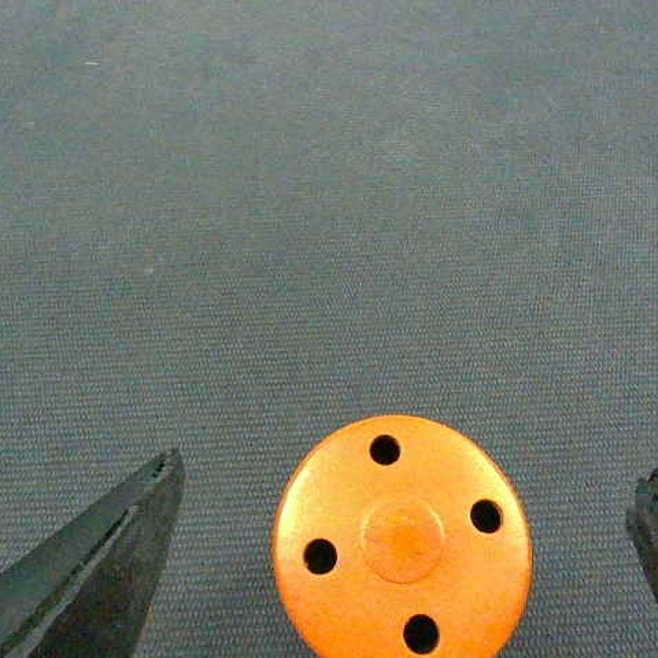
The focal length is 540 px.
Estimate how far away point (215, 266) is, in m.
0.210
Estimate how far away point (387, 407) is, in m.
0.180
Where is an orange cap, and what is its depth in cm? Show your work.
Location: (403, 536)
Edges: (274, 536), (528, 536)
Span in pixels = 528 - 274 = 254 px
Physical span ≈ 4.2 cm
Depth = focal length · physical span / span in pixels = 540 · 4.2 / 254 = 8.9 cm
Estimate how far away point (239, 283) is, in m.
0.205
